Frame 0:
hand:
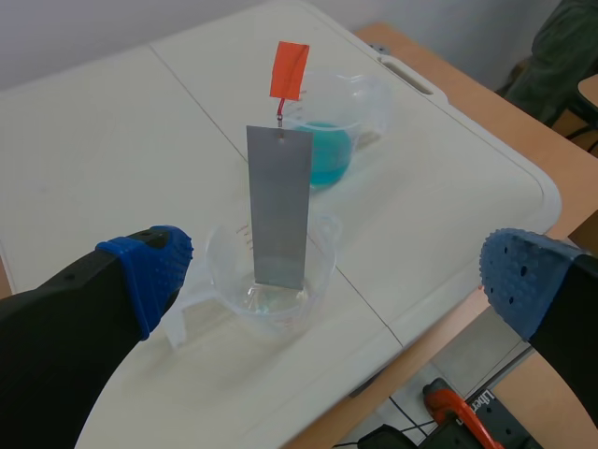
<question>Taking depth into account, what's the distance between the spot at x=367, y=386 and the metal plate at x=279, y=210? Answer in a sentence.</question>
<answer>A string stretched from the spot at x=367, y=386 to the metal plate at x=279, y=210 would measure 311 millimetres.</answer>
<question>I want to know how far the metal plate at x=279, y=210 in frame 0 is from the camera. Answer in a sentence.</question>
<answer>Measured from the camera, the metal plate at x=279, y=210 in frame 0 is 274 millimetres away.</answer>
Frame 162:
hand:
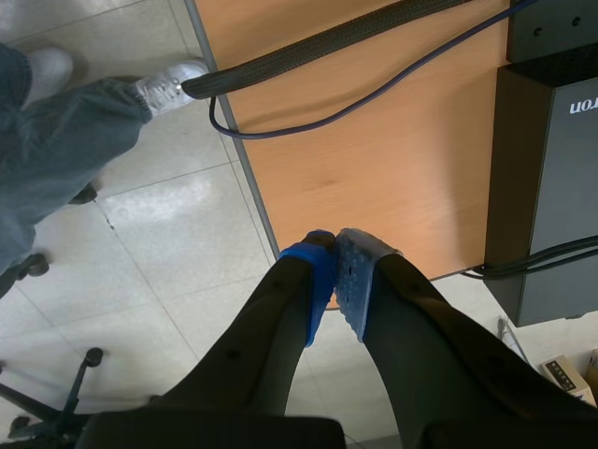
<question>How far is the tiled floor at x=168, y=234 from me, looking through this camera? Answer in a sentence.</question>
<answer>The tiled floor at x=168, y=234 has a depth from the camera of 1238 millimetres.</answer>
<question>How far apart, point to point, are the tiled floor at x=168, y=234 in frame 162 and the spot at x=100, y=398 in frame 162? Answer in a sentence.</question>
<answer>The tiled floor at x=168, y=234 in frame 162 and the spot at x=100, y=398 in frame 162 are 1067 millimetres apart.</answer>
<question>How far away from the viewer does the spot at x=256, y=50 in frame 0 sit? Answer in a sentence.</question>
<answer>The distance from the camera to the spot at x=256, y=50 in frame 0 is 536 millimetres.</answer>
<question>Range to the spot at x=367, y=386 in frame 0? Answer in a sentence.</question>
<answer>The spot at x=367, y=386 in frame 0 is at a depth of 473 millimetres.</answer>
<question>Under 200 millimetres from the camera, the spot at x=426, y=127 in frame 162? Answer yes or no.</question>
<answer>no</answer>
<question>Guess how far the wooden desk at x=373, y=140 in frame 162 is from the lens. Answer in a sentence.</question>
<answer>The estimated depth of the wooden desk at x=373, y=140 in frame 162 from the camera is 339 millimetres.</answer>
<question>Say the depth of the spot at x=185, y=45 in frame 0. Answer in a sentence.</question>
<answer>Measured from the camera, the spot at x=185, y=45 in frame 0 is 537 millimetres away.</answer>
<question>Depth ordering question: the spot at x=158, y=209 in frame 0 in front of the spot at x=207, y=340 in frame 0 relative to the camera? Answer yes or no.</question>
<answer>no</answer>
